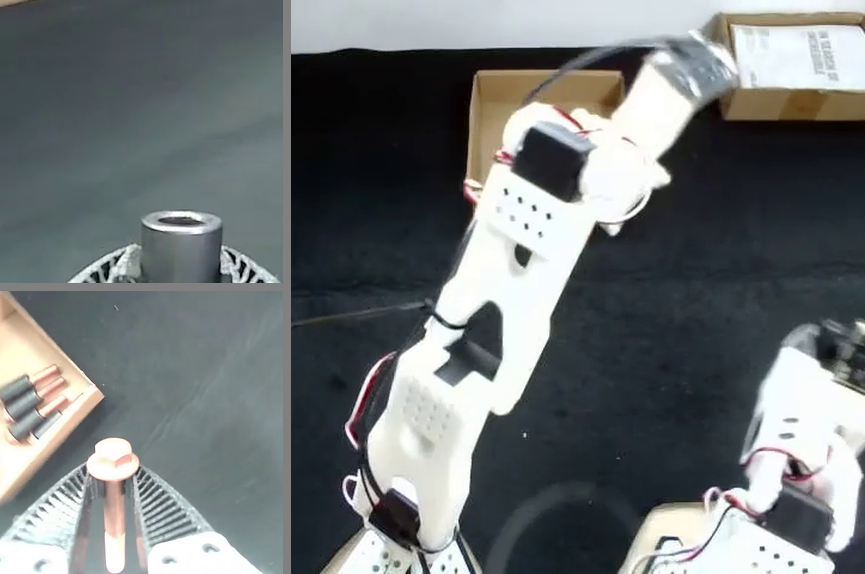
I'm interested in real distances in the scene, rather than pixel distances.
pixel (112, 21) distance from pixel (235, 157) ... 0.15 meters
pixel (210, 241) camera distance ... 0.12 meters
farther from camera (pixel (8, 206) vs pixel (112, 21)) ... pixel (112, 21)
depth at pixel (197, 69) ... 0.35 meters
pixel (187, 29) or pixel (235, 157) nearer camera ... pixel (235, 157)
pixel (253, 119) distance from viewpoint ... 0.32 meters
